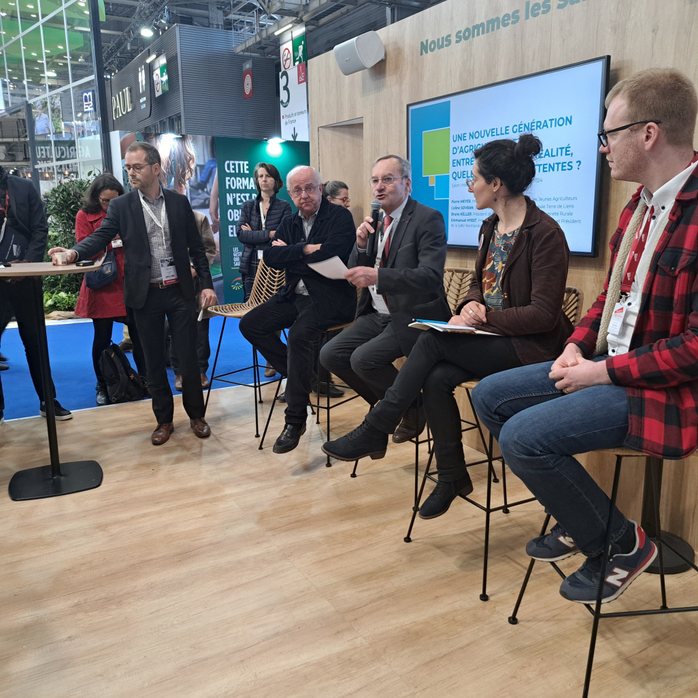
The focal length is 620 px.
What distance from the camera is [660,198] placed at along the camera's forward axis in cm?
164

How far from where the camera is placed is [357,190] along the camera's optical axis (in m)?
5.07

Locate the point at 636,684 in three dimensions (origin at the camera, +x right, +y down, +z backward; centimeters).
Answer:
(79, 92, -170)

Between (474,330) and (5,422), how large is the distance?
3.38 meters

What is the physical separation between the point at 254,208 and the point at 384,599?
385 cm

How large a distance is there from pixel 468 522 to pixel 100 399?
117 inches

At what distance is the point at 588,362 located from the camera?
1.67m

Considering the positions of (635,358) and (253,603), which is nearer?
(635,358)

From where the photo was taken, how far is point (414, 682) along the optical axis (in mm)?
1718

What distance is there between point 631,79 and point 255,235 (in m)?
3.72

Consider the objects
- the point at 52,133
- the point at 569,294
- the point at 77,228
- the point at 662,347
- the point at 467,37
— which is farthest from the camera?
the point at 52,133

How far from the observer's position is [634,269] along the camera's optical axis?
173 centimetres

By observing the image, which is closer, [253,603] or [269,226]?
[253,603]

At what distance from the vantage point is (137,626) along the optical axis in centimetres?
200

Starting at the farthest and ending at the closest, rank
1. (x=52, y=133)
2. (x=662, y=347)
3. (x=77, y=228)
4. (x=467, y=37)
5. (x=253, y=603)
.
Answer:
1. (x=52, y=133)
2. (x=77, y=228)
3. (x=467, y=37)
4. (x=253, y=603)
5. (x=662, y=347)

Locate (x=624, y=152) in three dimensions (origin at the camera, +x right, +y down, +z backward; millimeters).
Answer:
(734, -525, -1647)

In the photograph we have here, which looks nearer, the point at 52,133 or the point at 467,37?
the point at 467,37

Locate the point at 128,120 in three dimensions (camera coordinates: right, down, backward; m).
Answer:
(-5.97, -6.18, -16.72)

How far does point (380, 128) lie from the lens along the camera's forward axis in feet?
13.8

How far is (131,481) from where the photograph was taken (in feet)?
10.4

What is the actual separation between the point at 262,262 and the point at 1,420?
6.44 ft

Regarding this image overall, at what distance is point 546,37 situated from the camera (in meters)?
2.94

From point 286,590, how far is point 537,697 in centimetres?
90
